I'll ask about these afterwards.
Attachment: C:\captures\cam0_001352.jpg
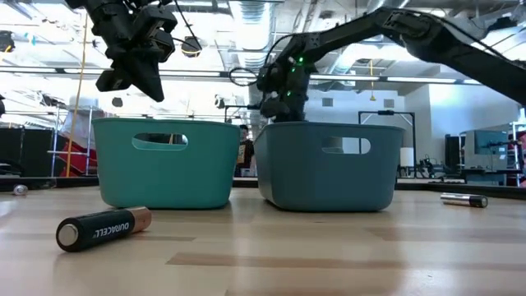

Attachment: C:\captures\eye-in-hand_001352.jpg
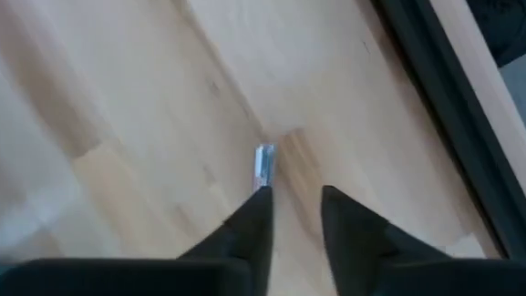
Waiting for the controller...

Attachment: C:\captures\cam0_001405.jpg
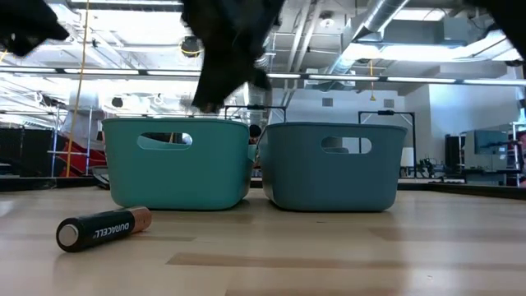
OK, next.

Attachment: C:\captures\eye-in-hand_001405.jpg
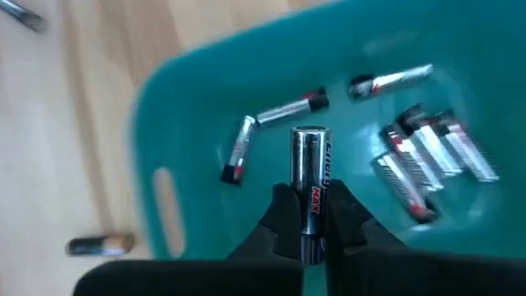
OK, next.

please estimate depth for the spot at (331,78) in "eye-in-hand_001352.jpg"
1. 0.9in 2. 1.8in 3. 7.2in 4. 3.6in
3. 7.2in
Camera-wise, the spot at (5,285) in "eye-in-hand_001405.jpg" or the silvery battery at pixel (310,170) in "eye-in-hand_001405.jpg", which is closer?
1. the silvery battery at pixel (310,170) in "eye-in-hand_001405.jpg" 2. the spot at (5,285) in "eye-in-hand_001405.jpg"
1. the silvery battery at pixel (310,170) in "eye-in-hand_001405.jpg"
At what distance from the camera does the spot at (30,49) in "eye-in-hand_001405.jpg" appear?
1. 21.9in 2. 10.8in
2. 10.8in
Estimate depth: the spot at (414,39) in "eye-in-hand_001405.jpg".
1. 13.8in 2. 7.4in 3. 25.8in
2. 7.4in
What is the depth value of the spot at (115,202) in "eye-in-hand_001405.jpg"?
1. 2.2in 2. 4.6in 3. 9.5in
3. 9.5in
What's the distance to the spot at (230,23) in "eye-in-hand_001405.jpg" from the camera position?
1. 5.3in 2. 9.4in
2. 9.4in
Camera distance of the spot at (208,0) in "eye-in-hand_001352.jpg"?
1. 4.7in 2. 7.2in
2. 7.2in
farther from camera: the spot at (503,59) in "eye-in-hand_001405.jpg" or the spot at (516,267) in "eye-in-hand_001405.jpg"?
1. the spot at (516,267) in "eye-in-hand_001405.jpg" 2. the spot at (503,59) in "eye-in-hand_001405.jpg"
2. the spot at (503,59) in "eye-in-hand_001405.jpg"
